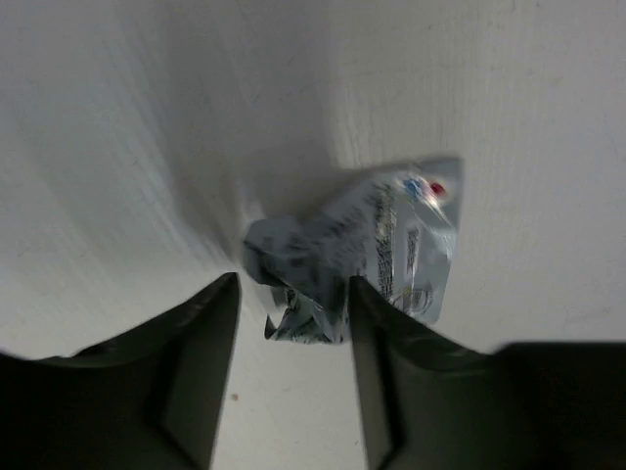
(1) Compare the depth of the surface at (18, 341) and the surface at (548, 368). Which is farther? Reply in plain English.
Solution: It's the surface at (18, 341).
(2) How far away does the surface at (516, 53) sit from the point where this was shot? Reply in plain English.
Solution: I'd estimate 4.7 in.
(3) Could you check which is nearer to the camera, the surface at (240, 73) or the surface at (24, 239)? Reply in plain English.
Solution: The surface at (240, 73).
